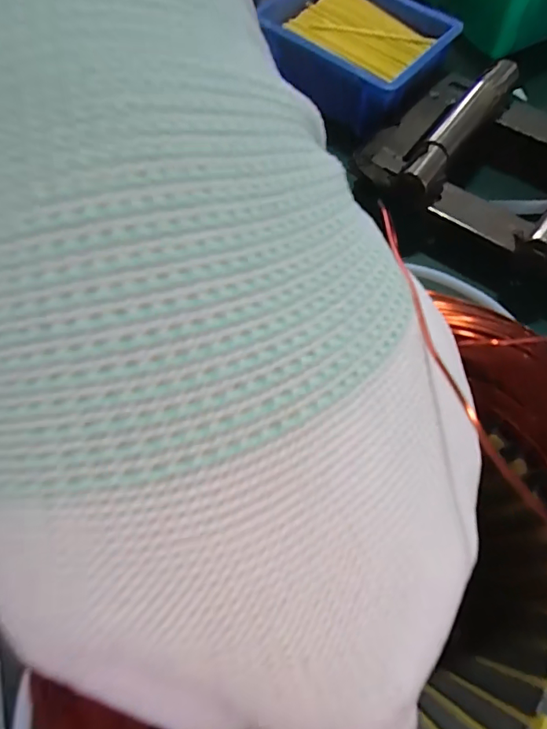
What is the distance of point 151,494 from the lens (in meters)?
0.082

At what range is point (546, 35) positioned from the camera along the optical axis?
0.422 metres

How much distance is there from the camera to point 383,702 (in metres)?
0.078

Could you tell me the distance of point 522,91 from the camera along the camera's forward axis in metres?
0.405

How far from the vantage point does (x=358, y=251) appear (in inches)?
3.50

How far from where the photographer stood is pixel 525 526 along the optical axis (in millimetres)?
124

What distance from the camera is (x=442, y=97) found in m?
0.367

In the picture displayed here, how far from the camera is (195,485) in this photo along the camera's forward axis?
0.276ft

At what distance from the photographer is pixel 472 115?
32.4 cm
